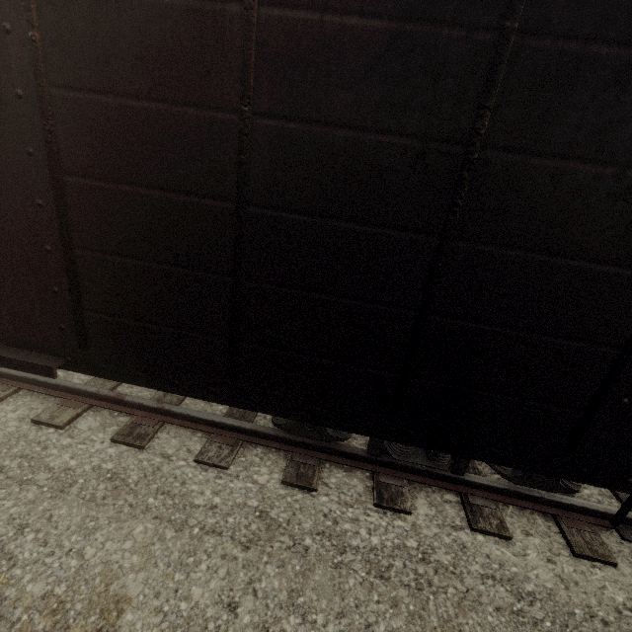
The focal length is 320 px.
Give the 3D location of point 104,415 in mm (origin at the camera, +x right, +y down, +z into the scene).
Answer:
(-2618, 1227, 3906)

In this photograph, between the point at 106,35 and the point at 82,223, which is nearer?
the point at 106,35

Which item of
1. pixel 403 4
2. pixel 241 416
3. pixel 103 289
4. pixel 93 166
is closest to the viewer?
pixel 403 4

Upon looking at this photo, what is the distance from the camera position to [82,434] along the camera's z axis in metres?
3.60

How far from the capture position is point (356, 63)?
1723 mm

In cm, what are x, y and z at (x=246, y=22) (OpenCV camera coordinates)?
(-37, -158, 169)

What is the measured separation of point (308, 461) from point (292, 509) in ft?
1.81

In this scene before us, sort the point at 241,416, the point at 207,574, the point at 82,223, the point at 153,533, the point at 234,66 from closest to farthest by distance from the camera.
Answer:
the point at 234,66 → the point at 82,223 → the point at 207,574 → the point at 153,533 → the point at 241,416

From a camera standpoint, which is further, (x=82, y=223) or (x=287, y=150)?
(x=82, y=223)

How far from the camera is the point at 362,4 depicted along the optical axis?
5.34 ft

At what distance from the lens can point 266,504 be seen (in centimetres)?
317

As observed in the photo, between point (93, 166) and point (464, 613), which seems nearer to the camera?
point (93, 166)

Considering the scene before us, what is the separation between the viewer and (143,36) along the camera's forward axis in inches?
71.6

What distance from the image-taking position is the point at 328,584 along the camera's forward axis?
107 inches

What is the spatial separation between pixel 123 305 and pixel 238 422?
1.97m

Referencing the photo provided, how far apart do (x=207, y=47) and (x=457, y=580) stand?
4.46m

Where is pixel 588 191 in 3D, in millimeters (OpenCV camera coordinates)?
(1535, -705, 1783)

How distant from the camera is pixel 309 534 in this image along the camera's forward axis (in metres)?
3.01

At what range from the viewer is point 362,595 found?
106 inches

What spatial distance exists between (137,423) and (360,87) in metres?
4.04

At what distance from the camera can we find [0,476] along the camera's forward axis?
3.17 m

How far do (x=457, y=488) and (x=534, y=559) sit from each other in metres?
0.83

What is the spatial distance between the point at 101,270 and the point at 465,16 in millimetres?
2789
